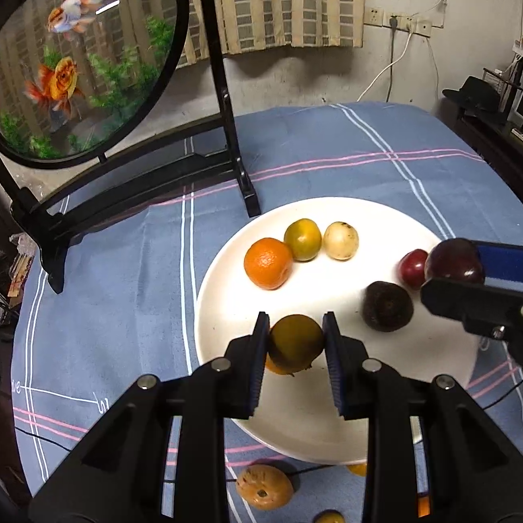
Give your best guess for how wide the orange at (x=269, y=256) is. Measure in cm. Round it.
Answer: 4 centimeters
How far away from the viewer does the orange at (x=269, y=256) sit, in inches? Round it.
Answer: 8 inches
